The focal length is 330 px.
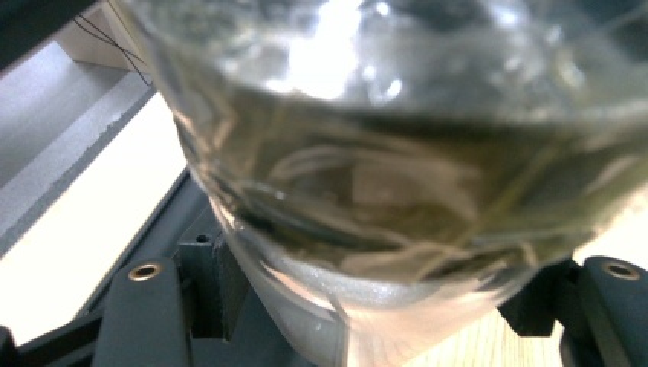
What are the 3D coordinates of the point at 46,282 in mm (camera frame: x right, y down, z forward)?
(-216, 77, 256)

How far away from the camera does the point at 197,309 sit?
0.253 ft

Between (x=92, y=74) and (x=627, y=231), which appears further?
(x=92, y=74)

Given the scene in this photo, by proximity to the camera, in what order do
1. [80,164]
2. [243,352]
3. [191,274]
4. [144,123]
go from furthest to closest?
[80,164], [144,123], [243,352], [191,274]

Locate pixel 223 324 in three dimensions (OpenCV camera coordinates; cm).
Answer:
(-2.4, 3.3, 7.8)

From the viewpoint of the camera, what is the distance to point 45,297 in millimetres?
249

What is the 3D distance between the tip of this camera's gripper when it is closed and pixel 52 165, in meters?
1.544

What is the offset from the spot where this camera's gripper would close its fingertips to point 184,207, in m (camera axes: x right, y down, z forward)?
(-0.130, 0.013, 0.170)

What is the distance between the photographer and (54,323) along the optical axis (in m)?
0.235

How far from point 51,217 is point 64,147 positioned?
1288mm

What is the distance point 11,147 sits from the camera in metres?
1.336

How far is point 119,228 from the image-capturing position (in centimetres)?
27.8

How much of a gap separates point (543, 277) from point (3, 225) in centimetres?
152.9

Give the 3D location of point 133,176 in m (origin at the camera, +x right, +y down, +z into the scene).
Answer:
(-0.180, -0.007, 0.312)

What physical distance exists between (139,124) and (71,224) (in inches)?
4.83

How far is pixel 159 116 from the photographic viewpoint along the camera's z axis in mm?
359

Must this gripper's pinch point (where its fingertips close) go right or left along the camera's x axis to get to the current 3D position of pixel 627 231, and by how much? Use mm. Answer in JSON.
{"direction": "right", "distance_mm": 198}

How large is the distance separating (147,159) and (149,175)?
2.1 centimetres

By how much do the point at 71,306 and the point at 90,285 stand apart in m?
0.018

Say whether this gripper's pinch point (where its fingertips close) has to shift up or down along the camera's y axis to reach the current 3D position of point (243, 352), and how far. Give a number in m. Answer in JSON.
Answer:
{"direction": "down", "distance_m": 0.099}

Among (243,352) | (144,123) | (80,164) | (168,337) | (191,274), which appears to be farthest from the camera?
(80,164)

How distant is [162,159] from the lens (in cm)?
32.0

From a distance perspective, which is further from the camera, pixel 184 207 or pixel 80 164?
pixel 80 164

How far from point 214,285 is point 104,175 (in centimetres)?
30.8

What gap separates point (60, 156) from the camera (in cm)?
127.6

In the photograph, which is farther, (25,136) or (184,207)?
(25,136)

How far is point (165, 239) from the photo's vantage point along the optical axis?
0.876ft
